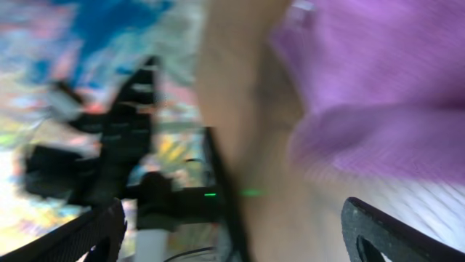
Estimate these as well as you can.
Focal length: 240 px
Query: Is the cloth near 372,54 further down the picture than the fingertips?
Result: no
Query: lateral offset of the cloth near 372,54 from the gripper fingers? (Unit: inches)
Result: 4 inches to the right
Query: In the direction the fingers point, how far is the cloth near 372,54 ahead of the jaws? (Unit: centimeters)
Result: 11 centimeters
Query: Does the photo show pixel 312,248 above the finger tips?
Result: no
